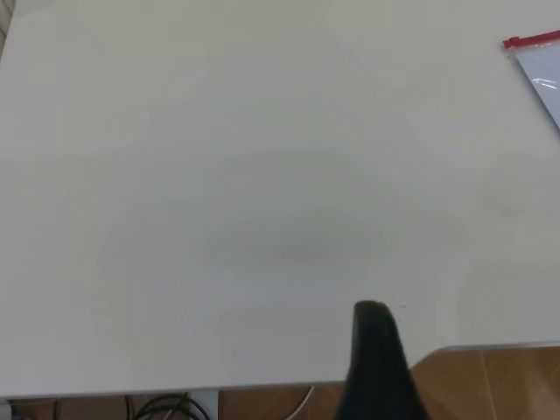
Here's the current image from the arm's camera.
(1) distance from camera to pixel [331, 280] (cm)? Return JSON.
Solution: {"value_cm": 48}
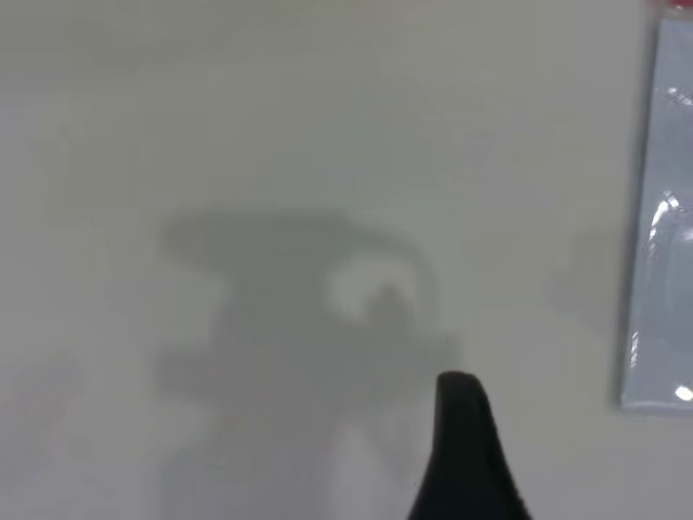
(2) distance from camera to pixel [321, 297] (cm)? Return JSON.
Solution: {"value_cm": 36}
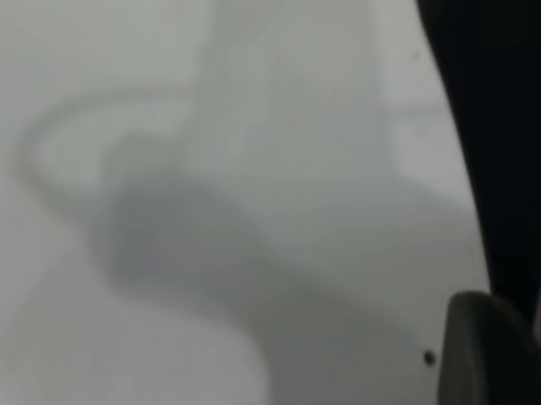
(3) distance from camera to pixel [130, 12] (cm)? Return JSON.
Solution: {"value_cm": 30}
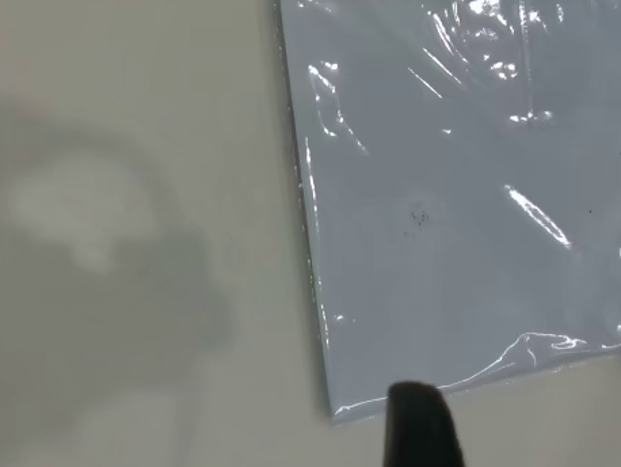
(4) distance from camera to pixel [469, 7] (cm)? Return JSON.
Solution: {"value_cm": 38}
